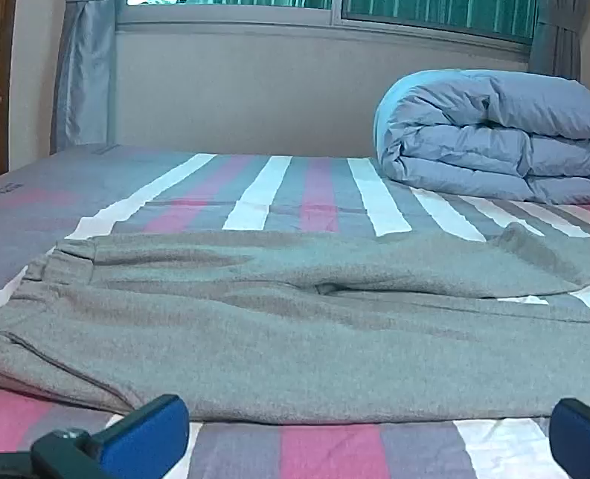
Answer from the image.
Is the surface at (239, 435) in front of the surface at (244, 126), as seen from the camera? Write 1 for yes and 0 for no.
1
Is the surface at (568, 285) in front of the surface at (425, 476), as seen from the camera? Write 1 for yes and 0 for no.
0
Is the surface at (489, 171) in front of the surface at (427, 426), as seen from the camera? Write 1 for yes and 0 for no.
0
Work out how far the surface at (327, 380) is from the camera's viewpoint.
359 mm
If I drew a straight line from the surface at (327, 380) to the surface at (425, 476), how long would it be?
108 mm
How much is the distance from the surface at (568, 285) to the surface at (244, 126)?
1496 mm
